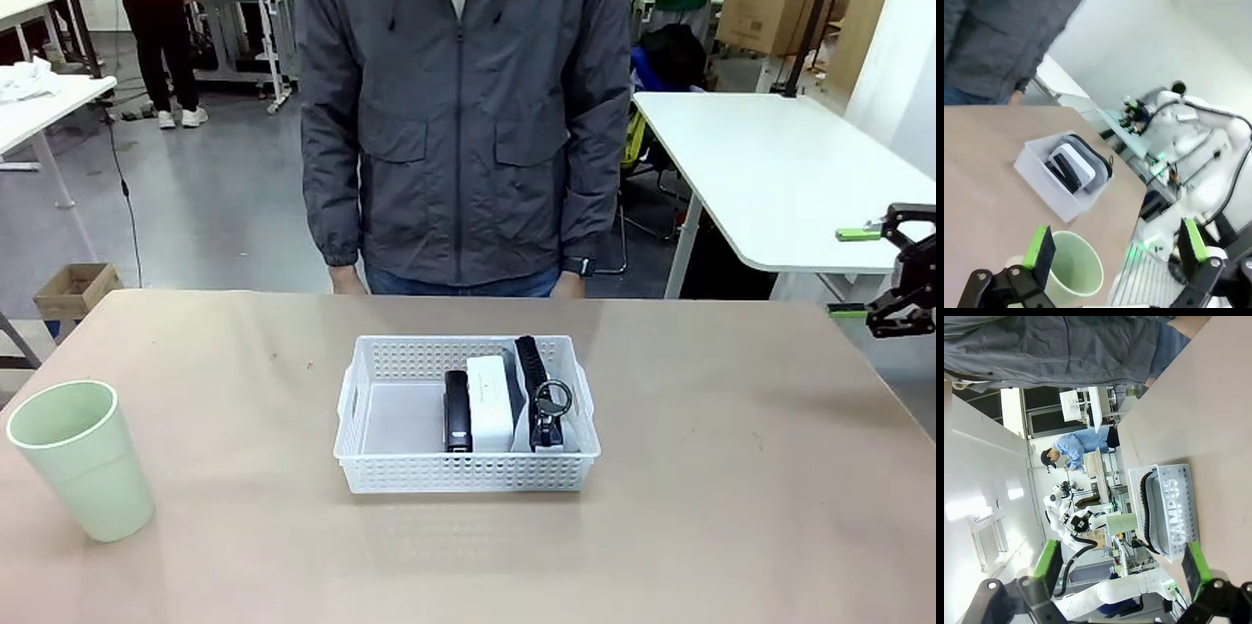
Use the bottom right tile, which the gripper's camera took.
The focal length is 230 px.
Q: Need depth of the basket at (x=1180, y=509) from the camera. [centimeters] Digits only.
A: 44.9
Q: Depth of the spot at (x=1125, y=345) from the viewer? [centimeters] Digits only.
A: 49.9
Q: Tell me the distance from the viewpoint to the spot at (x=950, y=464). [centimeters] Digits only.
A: 216.8
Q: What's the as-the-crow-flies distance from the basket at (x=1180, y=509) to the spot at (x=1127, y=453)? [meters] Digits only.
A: 0.615
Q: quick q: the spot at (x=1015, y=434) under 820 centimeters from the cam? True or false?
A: True
